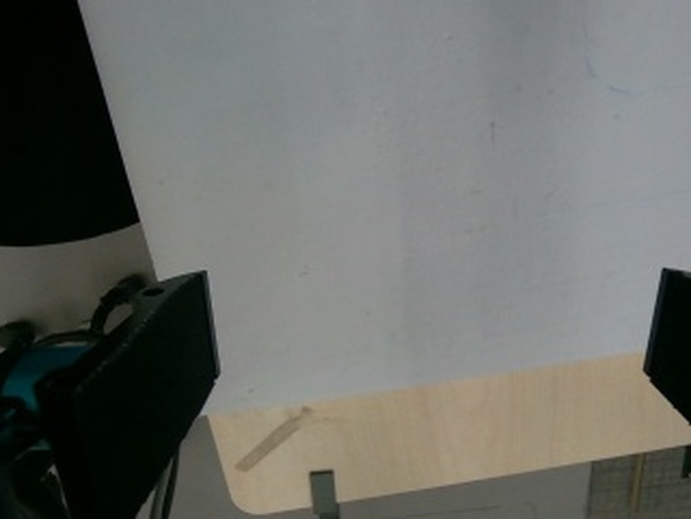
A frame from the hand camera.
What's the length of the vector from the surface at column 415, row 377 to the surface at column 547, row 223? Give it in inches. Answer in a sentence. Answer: It comes to 6.0 inches.
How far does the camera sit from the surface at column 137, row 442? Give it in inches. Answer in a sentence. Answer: The camera is 2.9 inches from the surface at column 137, row 442.
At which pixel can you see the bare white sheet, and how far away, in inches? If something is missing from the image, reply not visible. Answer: column 441, row 163, 12.3 inches
